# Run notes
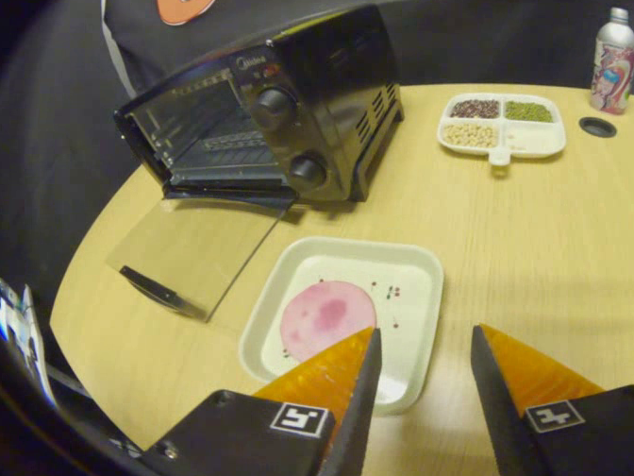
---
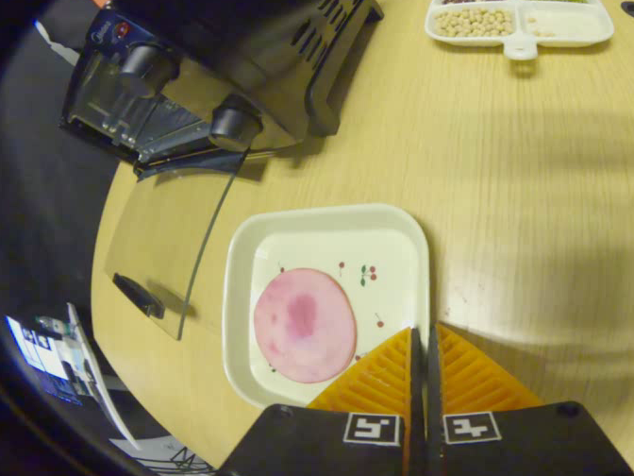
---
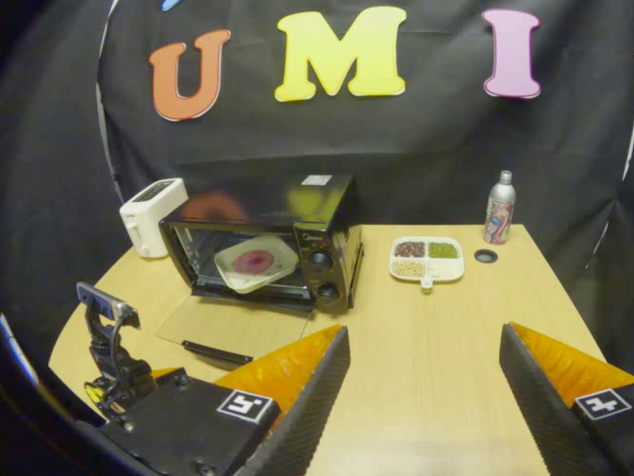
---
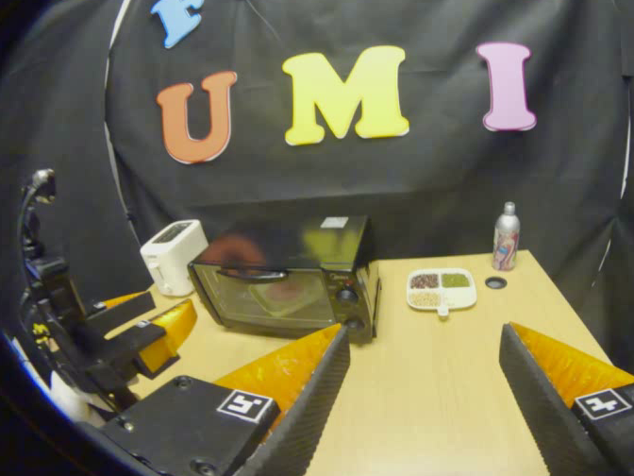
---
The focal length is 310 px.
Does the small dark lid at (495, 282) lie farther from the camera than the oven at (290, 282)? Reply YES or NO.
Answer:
YES
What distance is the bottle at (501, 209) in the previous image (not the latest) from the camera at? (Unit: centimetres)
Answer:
56.9 centimeters
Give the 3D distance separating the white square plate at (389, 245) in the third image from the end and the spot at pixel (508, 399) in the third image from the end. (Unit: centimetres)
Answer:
10.9 centimeters
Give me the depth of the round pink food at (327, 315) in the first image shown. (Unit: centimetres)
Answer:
23.1 centimeters
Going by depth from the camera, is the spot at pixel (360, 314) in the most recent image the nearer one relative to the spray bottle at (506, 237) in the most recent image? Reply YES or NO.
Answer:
YES
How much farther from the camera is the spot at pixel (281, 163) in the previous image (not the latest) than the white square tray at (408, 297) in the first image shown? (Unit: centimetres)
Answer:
66.0 centimeters
